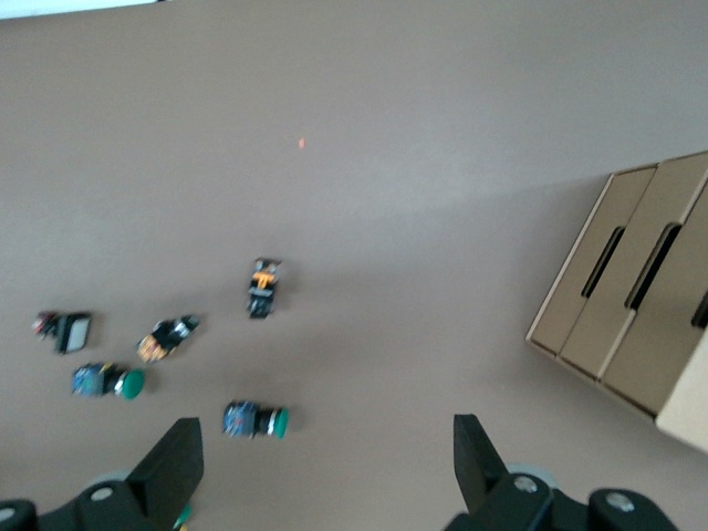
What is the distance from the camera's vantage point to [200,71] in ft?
1.77

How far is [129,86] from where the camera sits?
1.776 ft

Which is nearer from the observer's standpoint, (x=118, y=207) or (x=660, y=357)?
(x=660, y=357)

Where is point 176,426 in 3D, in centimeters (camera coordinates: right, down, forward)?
(-6.0, 5.3, 14.1)

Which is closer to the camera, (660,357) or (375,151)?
(660,357)

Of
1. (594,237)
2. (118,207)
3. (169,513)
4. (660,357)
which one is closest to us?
(169,513)

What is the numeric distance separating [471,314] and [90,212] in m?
0.52

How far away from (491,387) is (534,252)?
188 millimetres

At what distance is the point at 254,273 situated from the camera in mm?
531

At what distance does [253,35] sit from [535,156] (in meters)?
0.39

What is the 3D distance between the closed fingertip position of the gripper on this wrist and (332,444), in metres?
0.45

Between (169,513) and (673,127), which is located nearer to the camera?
(169,513)

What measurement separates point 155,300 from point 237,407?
17.8 cm

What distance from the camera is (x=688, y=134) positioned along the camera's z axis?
0.54 m

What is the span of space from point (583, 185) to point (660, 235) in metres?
0.16

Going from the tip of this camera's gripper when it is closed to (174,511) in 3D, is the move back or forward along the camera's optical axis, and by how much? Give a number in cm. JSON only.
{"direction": "back", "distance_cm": 3.8}

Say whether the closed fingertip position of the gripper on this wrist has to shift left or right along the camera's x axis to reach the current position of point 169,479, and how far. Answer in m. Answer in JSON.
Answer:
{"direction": "left", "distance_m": 0.043}

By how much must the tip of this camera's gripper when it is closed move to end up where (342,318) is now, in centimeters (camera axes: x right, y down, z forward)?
(-0.8, 0.7, 40.0)

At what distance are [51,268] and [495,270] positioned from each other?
584mm

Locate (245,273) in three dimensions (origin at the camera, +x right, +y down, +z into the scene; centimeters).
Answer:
(-14.6, 0.9, 55.9)

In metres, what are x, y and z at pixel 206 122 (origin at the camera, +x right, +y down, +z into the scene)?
(-0.192, -0.185, 0.544)

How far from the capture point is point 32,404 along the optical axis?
0.57m

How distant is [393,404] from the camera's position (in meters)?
0.57

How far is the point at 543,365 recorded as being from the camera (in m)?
0.57

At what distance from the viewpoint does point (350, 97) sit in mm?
540

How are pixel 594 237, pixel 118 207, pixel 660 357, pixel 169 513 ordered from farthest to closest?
pixel 118 207
pixel 594 237
pixel 660 357
pixel 169 513

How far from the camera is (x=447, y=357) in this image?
1.860 ft
